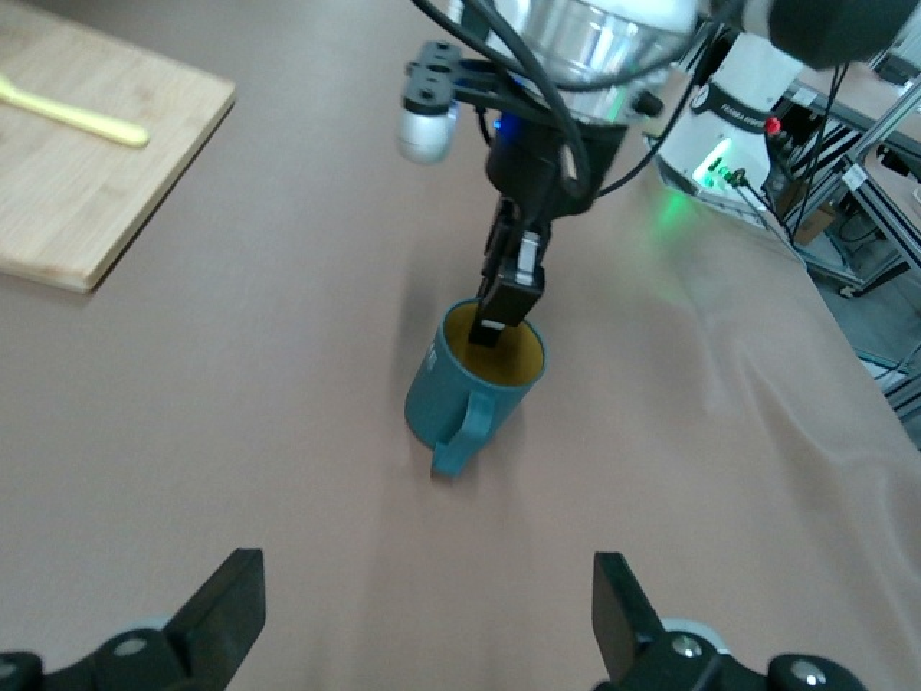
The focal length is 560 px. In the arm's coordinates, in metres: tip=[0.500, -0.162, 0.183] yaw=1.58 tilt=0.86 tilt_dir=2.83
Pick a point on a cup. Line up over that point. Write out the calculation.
Cup: at (468, 387)
Going straight down, the gripper lands at: (326, 686)
Offset right in the image ≈ 0.053 m
Offset up in the image ≈ 0.157 m
Image right, in the arm's axes = (cos(yaw), sin(yaw)) = (cos(1.58), sin(1.58)) = (-0.009, 1.000)
Image up, in the arm's axes = (-sin(yaw), cos(yaw)) = (-1.000, -0.009)
Move = offset right × image right + offset up × image up = 0.053 × (-0.009, 1.000) + 0.157 × (-1.000, -0.009) = (-0.157, 0.052) m
New position = tip + move = (0.500, -0.162) + (-0.157, 0.052) = (0.343, -0.110) m
Distance to move = √((-0.157)² + 0.052²) = 0.165 m
Lined up already (within 0.02 m)? 0.165 ≥ 0.02, so no
